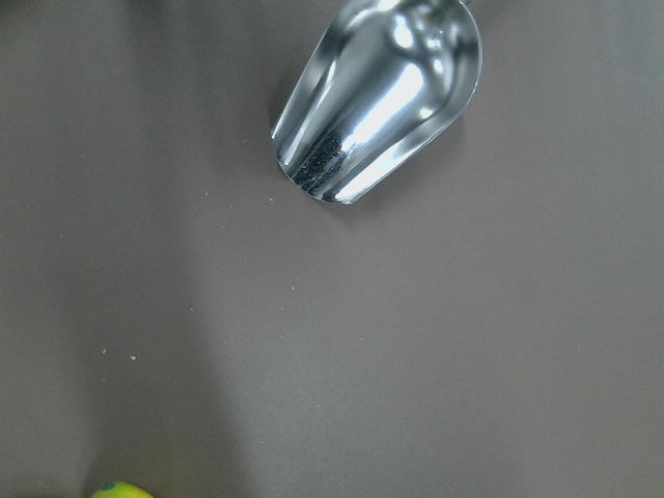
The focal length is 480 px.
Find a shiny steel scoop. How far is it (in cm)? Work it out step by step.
Location: (379, 99)
Edges: (313, 51), (441, 132)
Apparent size = sqrt((441 - 313)^2 + (132 - 51)^2) = 151 px
Real size ≈ 9.6 cm
Distance from the camera = focal length * real size / apparent size = 480 * 9.6 / 151 = 30.5 cm
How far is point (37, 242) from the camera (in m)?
0.319
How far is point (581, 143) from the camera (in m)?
0.351
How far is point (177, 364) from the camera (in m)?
0.333
